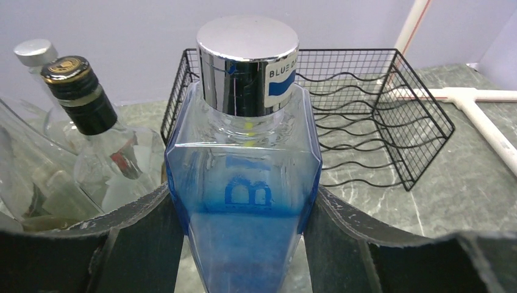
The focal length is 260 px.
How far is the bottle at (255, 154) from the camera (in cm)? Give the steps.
Actual size ≈ 5.5 cm
Endpoints: (166, 154), (320, 154)
Apparent size = 320 − 166 = 154 px
Distance = focal length × actual size ÷ apparent size = 260 × 5.5 ÷ 154 = 9.3 cm
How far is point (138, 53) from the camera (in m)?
0.514
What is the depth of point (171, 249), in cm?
11.0
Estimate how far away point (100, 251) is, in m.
0.061
